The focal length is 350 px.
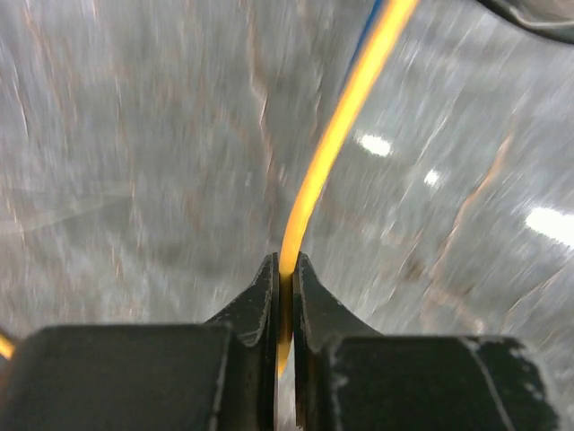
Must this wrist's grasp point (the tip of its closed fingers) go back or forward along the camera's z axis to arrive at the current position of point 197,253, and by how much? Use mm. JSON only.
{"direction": "forward", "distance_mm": 19}

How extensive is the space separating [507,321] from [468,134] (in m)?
0.103

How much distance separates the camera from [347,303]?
17.7cm

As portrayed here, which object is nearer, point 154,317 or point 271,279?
point 271,279

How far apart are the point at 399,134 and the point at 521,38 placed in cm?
5.0

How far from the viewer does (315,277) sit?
11.5 centimetres

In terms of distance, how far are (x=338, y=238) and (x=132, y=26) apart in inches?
4.56

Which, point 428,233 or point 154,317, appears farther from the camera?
point 154,317

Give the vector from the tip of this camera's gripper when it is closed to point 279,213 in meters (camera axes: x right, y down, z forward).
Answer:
(-0.004, -0.020, 0.006)

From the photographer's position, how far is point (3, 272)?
182 millimetres

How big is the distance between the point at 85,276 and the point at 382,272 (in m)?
0.150

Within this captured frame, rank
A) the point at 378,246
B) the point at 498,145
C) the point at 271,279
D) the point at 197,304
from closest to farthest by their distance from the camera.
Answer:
the point at 271,279
the point at 498,145
the point at 378,246
the point at 197,304

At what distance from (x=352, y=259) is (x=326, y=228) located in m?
0.021

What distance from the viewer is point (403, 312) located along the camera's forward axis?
178 millimetres

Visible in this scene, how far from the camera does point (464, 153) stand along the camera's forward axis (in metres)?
0.139

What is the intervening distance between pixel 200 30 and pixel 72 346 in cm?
12.1

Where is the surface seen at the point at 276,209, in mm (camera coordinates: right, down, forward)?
(-7, -3, 155)

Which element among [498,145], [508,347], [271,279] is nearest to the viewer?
[508,347]

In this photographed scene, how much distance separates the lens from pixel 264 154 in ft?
0.471

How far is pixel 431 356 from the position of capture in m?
0.032

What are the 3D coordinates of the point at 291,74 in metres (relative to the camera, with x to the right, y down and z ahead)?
(0.000, -0.052, 0.129)

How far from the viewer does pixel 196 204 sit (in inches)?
6.13

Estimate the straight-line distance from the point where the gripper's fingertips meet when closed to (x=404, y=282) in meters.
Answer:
0.061

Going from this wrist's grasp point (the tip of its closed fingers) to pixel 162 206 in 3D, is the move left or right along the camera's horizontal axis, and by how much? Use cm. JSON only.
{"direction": "left", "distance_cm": 5.6}

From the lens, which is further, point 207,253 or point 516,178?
point 207,253

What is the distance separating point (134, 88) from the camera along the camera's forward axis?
134mm

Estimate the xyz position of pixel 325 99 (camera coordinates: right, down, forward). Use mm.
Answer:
(12, -44, 132)
